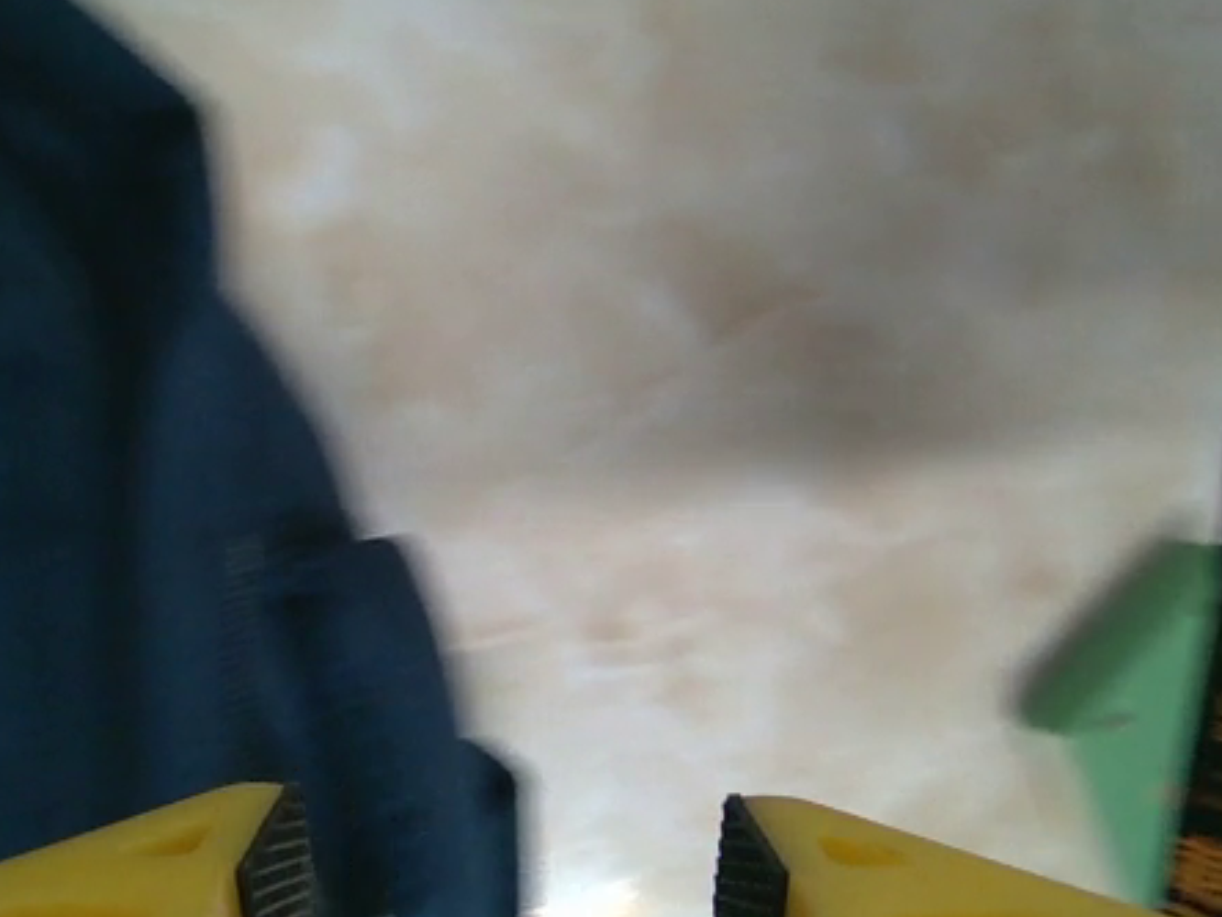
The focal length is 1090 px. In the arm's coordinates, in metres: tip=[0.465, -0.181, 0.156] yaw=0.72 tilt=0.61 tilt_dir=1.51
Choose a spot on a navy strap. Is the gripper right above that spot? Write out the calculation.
Navy strap: pixel (389, 744)
Spot straight below the gripper: (287, 658)
Error right in the image ≈ 0.014 m
Error up in the image ≈ -0.014 m
Image right, in the arm's axes = (cos(yaw), sin(yaw)) = (cos(0.72), sin(0.72)) = (0.752, 0.659)
Image up, in the arm's axes = (-sin(yaw), cos(yaw)) = (-0.659, 0.752)
Move = error right × image right + error up × image up = 0.014 × (0.752, 0.659) + (-0.014) × (-0.659, 0.752) = (0.020, -0.001) m
New position = tip + move = (0.465, -0.181) + (0.020, -0.001) = (0.485, -0.182) m
Length of the move = √(0.020² + (-0.001)²) = 0.02002 m
Lined up (within 0.02 m)? 0.02002 ≥ 0.02, so no
